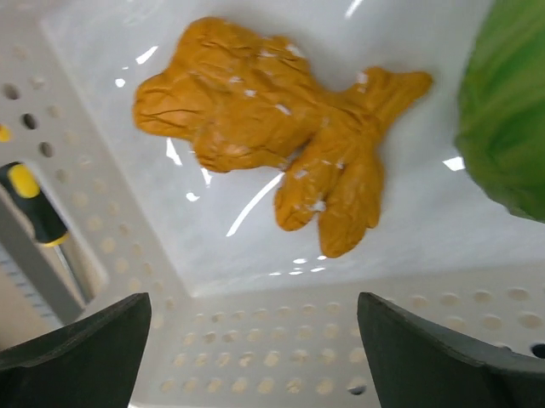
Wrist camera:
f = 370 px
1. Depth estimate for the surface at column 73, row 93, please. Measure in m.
About 0.194 m.
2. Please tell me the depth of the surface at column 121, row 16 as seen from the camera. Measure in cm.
Close to 17.2 cm.
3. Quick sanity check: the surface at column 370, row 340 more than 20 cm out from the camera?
No.
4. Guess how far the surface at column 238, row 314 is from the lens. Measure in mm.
Around 232 mm.
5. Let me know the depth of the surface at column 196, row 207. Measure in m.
It's roughly 0.220 m from the lens.
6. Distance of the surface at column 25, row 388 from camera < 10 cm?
Yes.
